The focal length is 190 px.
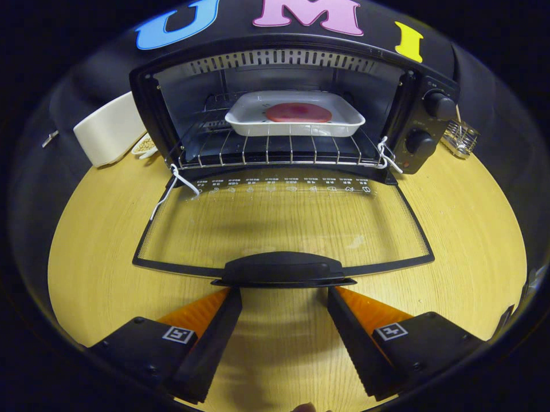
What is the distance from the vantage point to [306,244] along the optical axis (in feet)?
0.59

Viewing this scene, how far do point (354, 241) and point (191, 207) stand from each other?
19.2 cm

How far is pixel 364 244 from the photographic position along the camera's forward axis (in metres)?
0.18

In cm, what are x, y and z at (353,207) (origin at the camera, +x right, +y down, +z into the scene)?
(9.1, 0.1, 20.5)

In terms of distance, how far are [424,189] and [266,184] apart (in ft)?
0.78

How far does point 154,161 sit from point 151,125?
6.01 inches

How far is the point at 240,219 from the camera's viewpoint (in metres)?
0.20

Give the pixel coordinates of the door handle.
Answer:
[283,269]

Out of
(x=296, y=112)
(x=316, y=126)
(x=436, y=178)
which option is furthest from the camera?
(x=436, y=178)

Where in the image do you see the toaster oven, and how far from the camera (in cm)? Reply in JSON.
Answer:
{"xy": [429, 123], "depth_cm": 13.6}

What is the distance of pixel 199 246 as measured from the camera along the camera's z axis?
0.18 m

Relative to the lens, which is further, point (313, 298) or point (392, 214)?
point (392, 214)

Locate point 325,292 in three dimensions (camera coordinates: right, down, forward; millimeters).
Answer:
(44, 87, 146)

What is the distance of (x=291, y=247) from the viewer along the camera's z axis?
0.584ft

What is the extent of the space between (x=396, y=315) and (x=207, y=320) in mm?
113

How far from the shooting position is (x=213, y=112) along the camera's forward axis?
0.25 metres

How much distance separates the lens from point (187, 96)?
181 mm

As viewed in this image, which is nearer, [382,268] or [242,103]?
[382,268]

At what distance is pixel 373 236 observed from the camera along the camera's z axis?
0.599 ft
